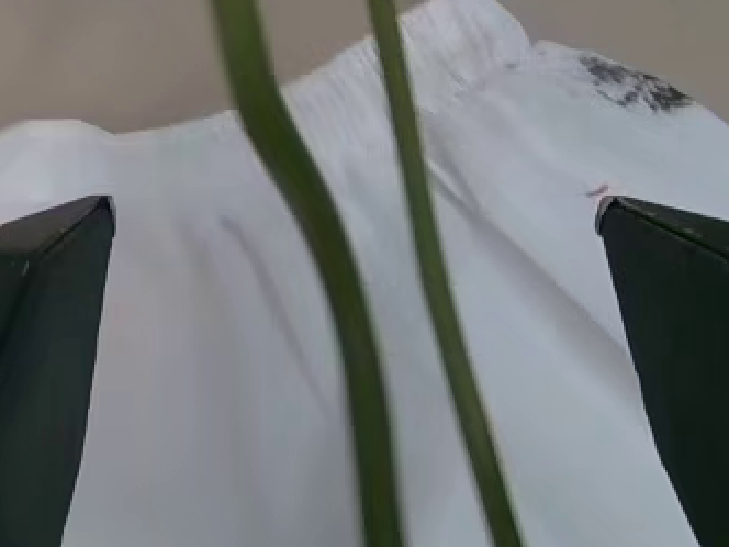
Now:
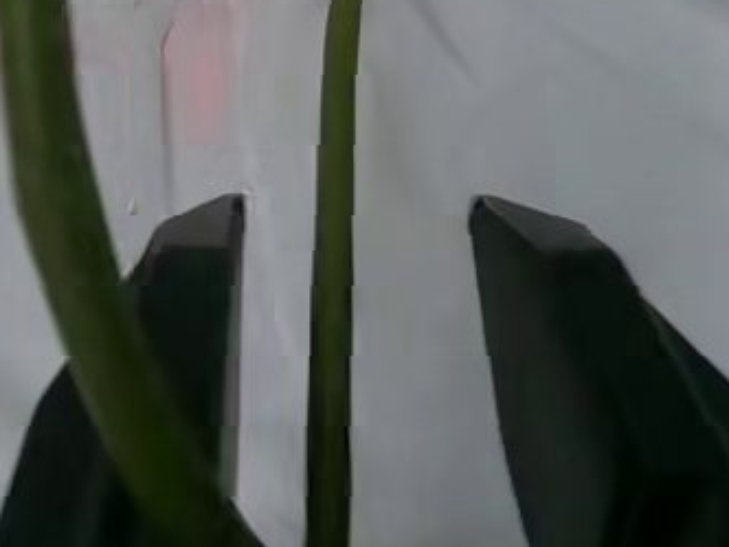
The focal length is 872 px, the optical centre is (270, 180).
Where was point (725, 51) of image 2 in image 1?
[601, 429]
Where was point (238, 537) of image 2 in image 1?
on the gripper
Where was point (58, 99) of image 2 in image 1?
on the gripper
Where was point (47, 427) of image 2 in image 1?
on the gripper
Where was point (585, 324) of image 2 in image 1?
on the gripper
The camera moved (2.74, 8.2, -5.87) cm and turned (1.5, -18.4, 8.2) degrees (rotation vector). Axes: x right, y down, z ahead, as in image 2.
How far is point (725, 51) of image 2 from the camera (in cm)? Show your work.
Match in image 1: (601, 429)
Lens distortion: small
Without the rotation = (601, 429) rotated by (-1.5, 18.4, -8.2) degrees = (1030, 426)
Shift in y = 426 − 51 = 375 px
Pixels from centre = 426 − 180 = 246 px
Depth = (focal length × move down − pixels from centre × move ahead) ÷ shift = (872 × 8.2 − 246 × (-5.87)) ÷ 375 = (7150.4 − (-1444.02)) ÷ 375 = 8594.42 ÷ 375 = 22.9 cm
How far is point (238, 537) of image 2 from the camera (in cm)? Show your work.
Match in image 1: it moves with the camera, so can't triangulate
Depth ≈ 6.9 cm
